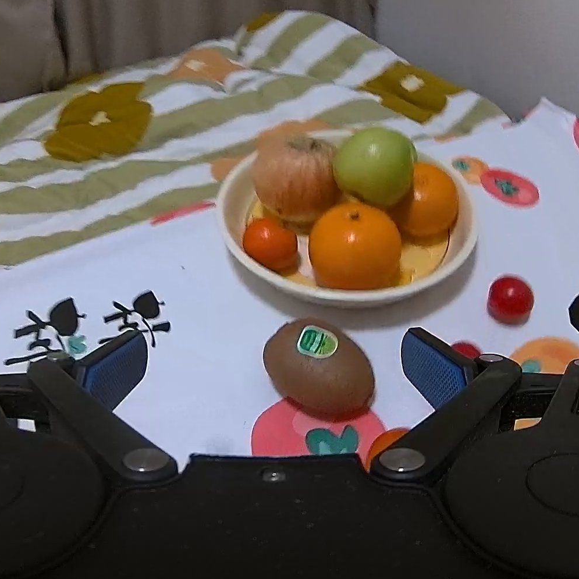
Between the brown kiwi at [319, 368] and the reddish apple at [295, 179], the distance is 14cm.
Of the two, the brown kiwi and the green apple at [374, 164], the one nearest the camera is the brown kiwi.
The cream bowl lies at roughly 25cm from the camera.
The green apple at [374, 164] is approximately 6cm in width.
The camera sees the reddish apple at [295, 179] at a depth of 31cm.
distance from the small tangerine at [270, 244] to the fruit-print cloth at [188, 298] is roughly 7cm
